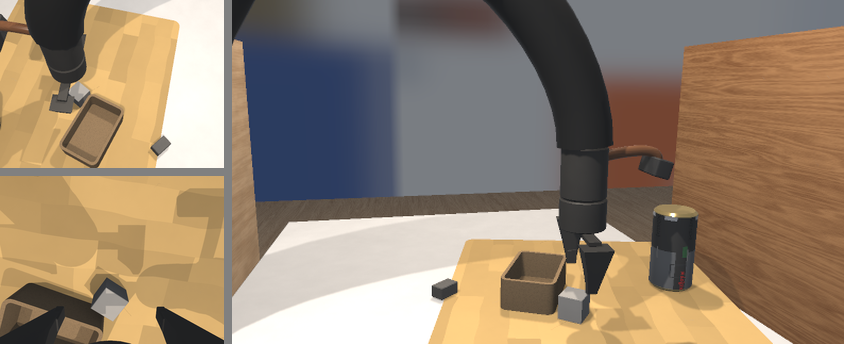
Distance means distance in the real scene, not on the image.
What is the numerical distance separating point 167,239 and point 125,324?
5.41 inches

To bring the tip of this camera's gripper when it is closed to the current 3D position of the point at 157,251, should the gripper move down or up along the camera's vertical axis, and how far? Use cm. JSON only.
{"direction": "up", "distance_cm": 6.4}

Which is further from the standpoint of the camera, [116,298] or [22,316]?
[22,316]

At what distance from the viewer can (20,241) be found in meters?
0.188

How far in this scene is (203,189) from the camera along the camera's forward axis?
175 millimetres

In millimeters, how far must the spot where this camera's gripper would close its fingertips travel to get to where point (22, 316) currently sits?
144

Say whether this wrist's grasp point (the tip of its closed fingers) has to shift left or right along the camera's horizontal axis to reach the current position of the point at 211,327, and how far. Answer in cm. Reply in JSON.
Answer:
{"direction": "right", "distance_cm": 15.2}

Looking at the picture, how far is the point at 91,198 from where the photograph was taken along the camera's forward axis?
0.577ft

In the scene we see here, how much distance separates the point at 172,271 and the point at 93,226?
12.2 cm

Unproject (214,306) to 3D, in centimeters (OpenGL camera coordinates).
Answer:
(15.0, -6.8, -21.5)

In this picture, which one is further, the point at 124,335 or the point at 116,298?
the point at 124,335

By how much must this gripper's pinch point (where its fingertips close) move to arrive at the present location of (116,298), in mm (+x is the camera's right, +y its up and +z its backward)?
(7, 8, -22)

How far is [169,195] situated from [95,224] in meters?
0.096

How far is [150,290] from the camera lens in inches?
8.16

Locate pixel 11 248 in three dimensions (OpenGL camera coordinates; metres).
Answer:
(-0.130, 0.015, -0.190)

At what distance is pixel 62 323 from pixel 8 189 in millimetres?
189

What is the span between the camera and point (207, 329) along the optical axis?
8.84 inches

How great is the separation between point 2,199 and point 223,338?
0.365 metres

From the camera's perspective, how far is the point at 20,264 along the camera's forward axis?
0.643 ft

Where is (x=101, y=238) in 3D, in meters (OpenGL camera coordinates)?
(-0.013, 0.028, -0.188)

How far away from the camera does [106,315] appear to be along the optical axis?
0.587 ft

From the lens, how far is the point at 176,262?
0.646 ft

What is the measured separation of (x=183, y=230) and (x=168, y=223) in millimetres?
22

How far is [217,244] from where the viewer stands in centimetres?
19.1
